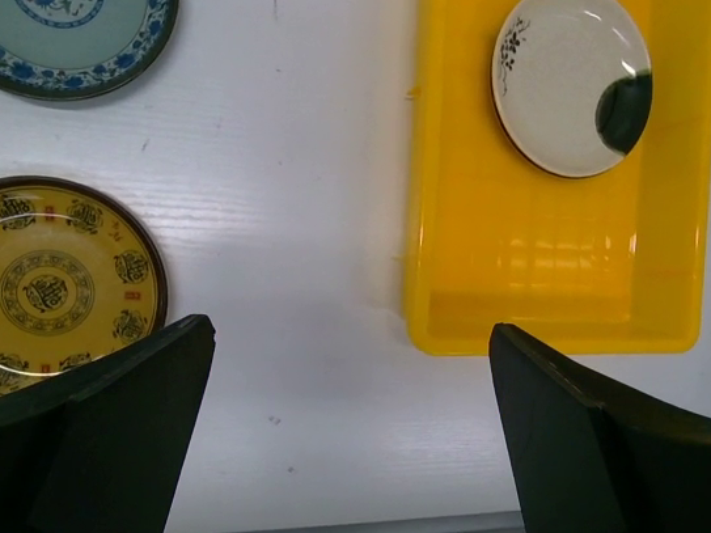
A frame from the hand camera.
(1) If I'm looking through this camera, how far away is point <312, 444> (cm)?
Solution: 38 cm.
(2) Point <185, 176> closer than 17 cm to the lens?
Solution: No.
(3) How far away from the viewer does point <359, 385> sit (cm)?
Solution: 39 cm.
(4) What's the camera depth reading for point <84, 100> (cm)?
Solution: 34 cm.
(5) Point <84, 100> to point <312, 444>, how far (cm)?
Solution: 28 cm.
